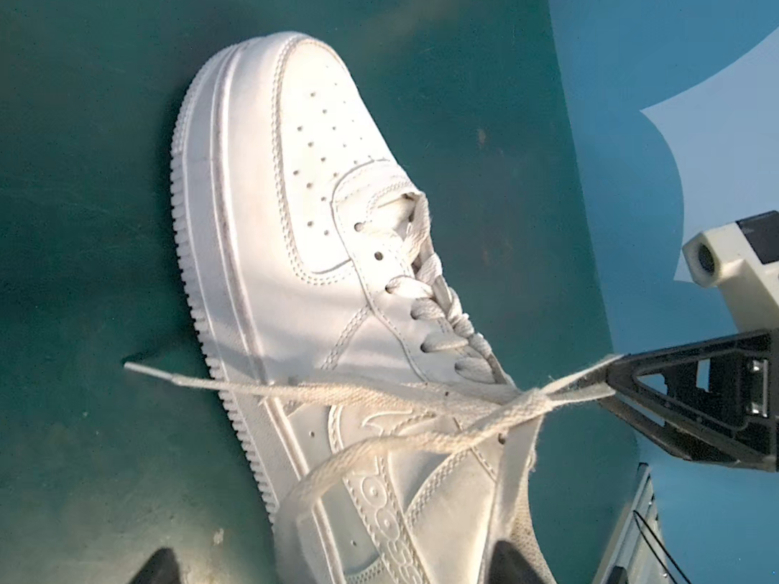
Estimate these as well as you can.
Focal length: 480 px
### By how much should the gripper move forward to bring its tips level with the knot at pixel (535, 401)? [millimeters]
Something like 77 mm.

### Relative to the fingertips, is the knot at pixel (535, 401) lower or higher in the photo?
The knot at pixel (535, 401) is higher in the photo.

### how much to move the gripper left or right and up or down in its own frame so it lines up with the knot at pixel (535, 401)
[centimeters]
Shift 7.5 cm right and 2.6 cm down.

